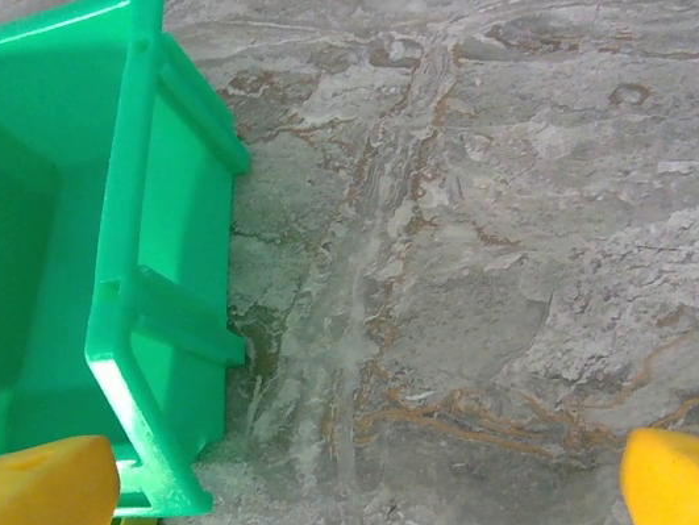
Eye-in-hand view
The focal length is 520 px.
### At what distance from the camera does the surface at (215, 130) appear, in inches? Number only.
8.3

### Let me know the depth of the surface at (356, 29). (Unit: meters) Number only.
0.257

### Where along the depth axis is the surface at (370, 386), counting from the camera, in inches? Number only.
7.4

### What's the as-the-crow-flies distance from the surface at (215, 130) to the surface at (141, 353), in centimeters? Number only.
10.0

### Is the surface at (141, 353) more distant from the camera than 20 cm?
nope

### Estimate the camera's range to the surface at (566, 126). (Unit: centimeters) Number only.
20.4

